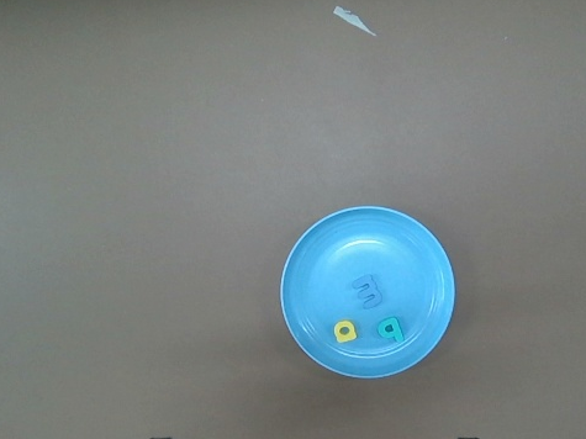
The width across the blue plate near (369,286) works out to 196 mm.
